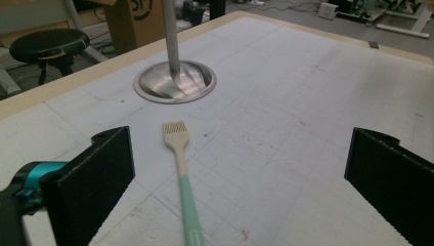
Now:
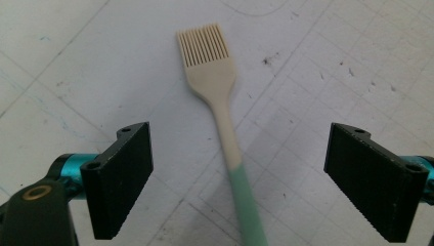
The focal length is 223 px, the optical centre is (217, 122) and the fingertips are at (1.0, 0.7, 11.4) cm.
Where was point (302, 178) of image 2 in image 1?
[221, 185]
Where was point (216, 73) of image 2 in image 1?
[179, 136]
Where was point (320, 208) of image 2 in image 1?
[232, 201]
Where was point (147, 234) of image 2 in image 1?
[125, 212]
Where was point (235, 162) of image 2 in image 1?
[183, 174]
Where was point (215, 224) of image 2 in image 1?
[167, 208]
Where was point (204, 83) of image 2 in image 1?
[172, 140]
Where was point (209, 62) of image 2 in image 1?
[176, 132]
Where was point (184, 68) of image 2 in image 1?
[163, 134]
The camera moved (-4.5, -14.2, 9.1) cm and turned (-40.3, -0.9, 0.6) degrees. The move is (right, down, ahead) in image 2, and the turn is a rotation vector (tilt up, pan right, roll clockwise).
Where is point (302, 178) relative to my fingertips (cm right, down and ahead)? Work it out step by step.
Same point in image 1: (221, 185)
Lens distortion: small
Corrected for the turn = (221, 185) rotated by (40.3, 0.9, -0.6) degrees = (225, 20)
Parallax in y = 20 - 178 = -158 px
Pixels from centre = 20 - 122 = -102 px
Depth = (focal length * move down - pixels from centre * move ahead) / parallax = (223 * (-14.2) - (-102) * 9.1) / (-158) = (-3166.6 - (-928.2)) / (-158) = -2238.4 / (-158) = 14.2 cm
Right of the camera = (x - centre x) * depth / focal length = (302 - 217) * 14.2 / 223 = 5.4 cm
Down from the camera = (y - centre y) * depth / focal length = (178 - 122) * 14.2 / 223 = 3.6 cm
From the fingertips = (right, down, depth) - fingertips = (5.4, 3.6, 14.2) - (1.0, 0.7, 11.4) = (4.4, 2.9, 2.8) cm
Between the fingers? no
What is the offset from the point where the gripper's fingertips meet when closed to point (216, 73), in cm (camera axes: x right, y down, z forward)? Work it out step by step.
Same point in image 1: (179, 136)
Lens distortion: small
Corrected for the turn = (179, 136) rotated by (40.3, 0.9, -0.6) degrees = (173, -43)
Parallax in y = -43 - 73 = -116 px
Pixels from centre = -43 - 122 = -165 px
Depth = (focal length * move down - pixels from centre * move ahead) / parallax = (223 * (-14.2) - (-165) * 9.1) / (-116) = (-3166.6 - (-1501.5)) / (-116) = -1665.1 / (-116) = 14.4 cm
Right of the camera = (x - centre x) * depth / focal length = (216 - 217) * 14.4 / 223 = -0.1 cm
Down from the camera = (y - centre y) * depth / focal length = (73 - 122) * 14.4 / 223 = -3.2 cm
From the fingertips = (right, down, depth) - fingertips = (-0.1, -3.2, 14.4) - (1.0, 0.7, 11.4) = (-1.1, -3.9, 3.0) cm
Between the fingers? no
